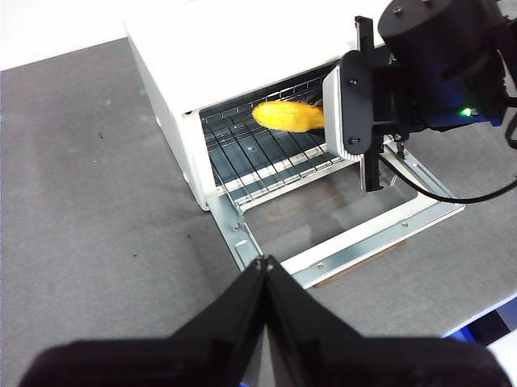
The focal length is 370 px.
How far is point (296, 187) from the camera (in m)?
0.517
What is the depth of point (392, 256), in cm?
46.9
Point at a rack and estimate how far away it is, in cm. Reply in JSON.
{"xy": [266, 154], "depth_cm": 50.6}
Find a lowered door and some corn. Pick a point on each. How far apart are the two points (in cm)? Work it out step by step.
Lowered door: pixel (355, 218), depth ≈ 50.3 cm
Corn: pixel (287, 117), depth ≈ 36.2 cm
Gap in the image plane ≈ 15.1 cm
Depth gap = 50.3 − 36.2 = 14.1 cm
Total distance = √(gap in the image plane² + depth gap²) = √(15.1² + 14.1²) = 20.7 cm
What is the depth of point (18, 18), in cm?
66.0
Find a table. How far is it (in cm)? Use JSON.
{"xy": [90, 185], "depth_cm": 55.0}
